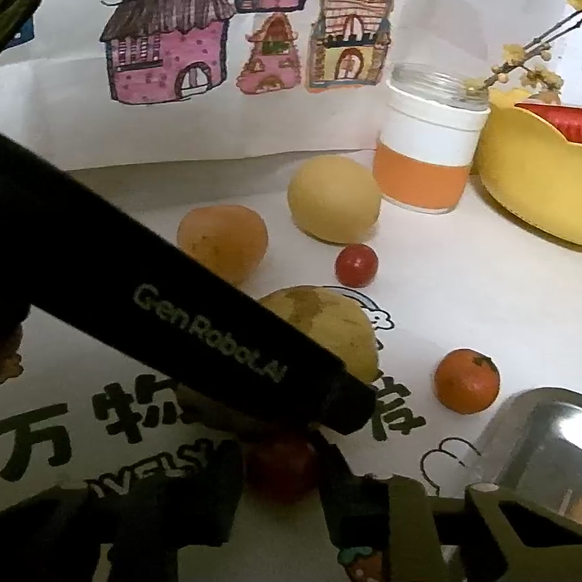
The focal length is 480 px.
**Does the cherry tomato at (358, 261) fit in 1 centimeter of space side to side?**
no

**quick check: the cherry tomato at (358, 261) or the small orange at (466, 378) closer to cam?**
small orange

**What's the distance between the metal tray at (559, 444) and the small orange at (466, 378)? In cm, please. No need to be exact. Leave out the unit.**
6

